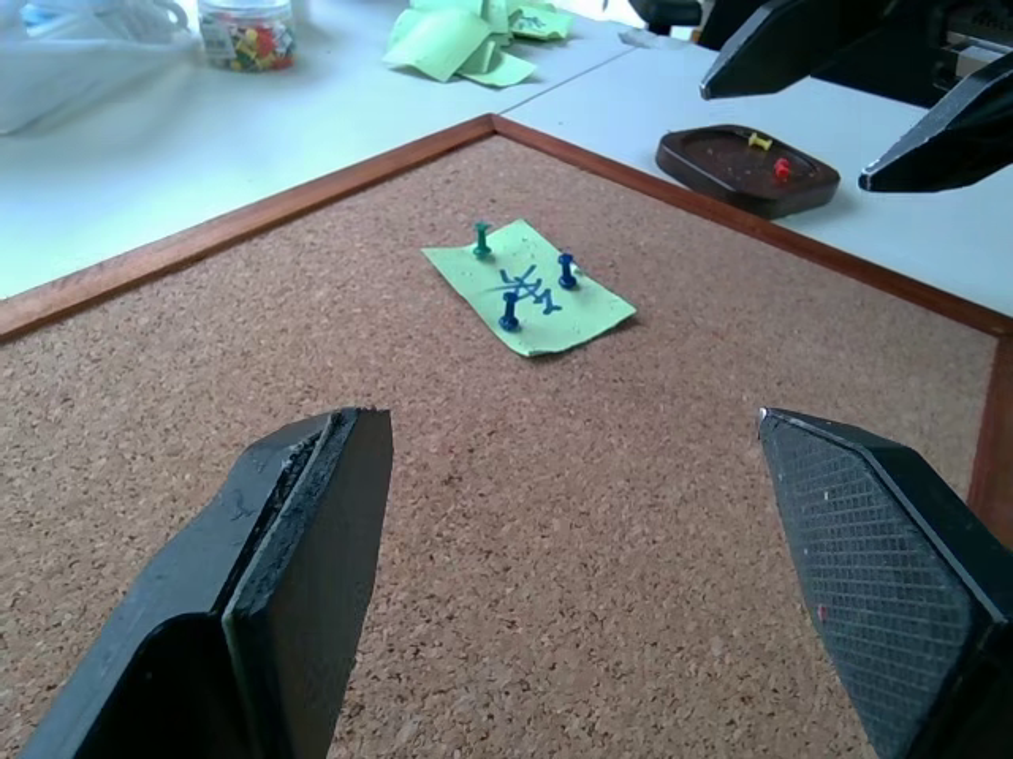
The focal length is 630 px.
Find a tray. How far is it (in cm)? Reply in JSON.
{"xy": [711, 179], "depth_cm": 33.7}
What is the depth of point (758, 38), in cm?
20.5
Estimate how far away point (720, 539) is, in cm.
16.8
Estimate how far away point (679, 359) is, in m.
0.22
